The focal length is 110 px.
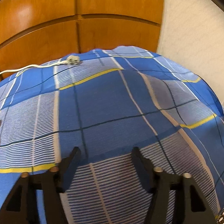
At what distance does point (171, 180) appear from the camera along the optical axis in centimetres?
5.6

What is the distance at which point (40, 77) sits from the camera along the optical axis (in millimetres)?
217

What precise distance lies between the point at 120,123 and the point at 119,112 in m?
0.021

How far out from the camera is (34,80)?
0.710ft

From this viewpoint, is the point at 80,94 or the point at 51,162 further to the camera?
the point at 80,94

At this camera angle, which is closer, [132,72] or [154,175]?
[154,175]

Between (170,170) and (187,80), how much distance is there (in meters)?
0.316

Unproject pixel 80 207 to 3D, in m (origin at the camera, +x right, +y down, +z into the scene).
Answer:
(-0.031, 0.097, 0.072)

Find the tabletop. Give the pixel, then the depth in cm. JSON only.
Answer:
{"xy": [111, 106], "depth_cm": 17.2}

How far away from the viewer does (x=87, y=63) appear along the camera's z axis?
0.288 m

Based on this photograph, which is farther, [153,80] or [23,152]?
[153,80]

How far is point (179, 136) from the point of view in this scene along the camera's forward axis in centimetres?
13.1

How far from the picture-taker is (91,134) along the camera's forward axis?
13.6cm

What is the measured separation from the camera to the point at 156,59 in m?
0.348

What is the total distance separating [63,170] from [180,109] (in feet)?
0.681

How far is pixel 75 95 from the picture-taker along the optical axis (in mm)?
186

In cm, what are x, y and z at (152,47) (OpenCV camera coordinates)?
(21.4, -34.3, 45.6)

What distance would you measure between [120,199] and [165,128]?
0.383ft
